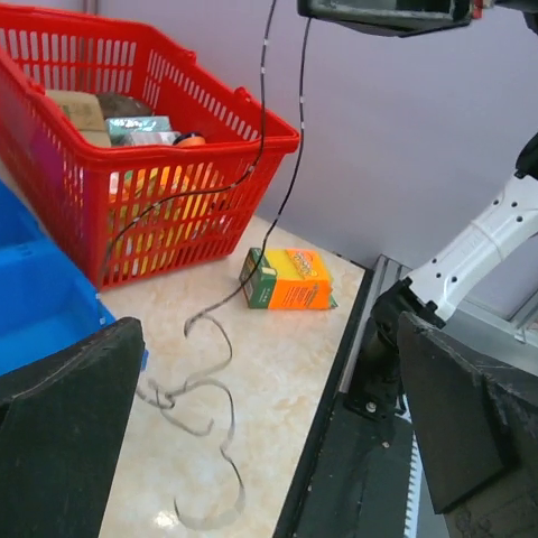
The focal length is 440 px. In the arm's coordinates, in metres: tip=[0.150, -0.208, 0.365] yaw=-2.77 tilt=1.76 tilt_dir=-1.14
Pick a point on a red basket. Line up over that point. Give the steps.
Red basket: pixel (85, 189)
Going straight down, the gripper lands: below the picture
Error right in the picture ≈ -0.158 m
Error up in the picture ≈ 0.315 m
Picture right, in the arm's axes = (cos(yaw), sin(yaw)) = (cos(-2.77), sin(-2.77)) = (-0.932, -0.363)
Picture up, in the arm's axes = (-sin(yaw), cos(yaw)) = (0.363, -0.932)
Move = error right · picture right + error up · picture up = -0.158 · (-0.932, -0.363) + 0.315 · (0.363, -0.932) = (0.262, -0.236) m
New position = tip + move = (0.150, -0.208) + (0.262, -0.236) = (0.412, -0.444) m
Length of the move = √(0.262² + (-0.236)²) = 0.353 m
Lined up before the move (within 0.02 m)? 0.353 ≥ 0.02, so no
